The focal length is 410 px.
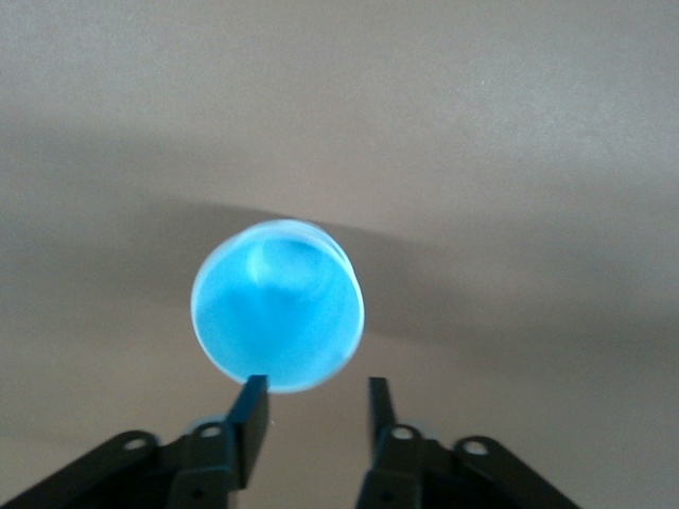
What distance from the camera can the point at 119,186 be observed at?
279 millimetres

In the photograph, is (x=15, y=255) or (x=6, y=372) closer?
(x=15, y=255)

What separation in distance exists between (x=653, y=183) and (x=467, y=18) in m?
0.173

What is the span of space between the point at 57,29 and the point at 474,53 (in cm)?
25.9

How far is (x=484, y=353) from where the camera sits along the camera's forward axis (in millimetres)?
322

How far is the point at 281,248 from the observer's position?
27.9 cm

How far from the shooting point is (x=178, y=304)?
1.001 feet

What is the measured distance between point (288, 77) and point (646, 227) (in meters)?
0.273

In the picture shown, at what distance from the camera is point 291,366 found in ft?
0.711

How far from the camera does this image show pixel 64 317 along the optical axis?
0.306m

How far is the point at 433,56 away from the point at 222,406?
30.1cm

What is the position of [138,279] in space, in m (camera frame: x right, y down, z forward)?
(-0.149, 0.015, 0.299)

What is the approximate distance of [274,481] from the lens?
0.355 metres

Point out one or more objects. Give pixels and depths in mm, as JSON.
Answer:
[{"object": "upright paler blue cup", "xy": [277, 305], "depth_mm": 276}]

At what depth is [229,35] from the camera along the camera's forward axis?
0.833ft

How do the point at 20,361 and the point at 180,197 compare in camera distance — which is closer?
the point at 180,197

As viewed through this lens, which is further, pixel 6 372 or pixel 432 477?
pixel 6 372

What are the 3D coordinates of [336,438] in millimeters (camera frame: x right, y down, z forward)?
(-5, 150, 343)
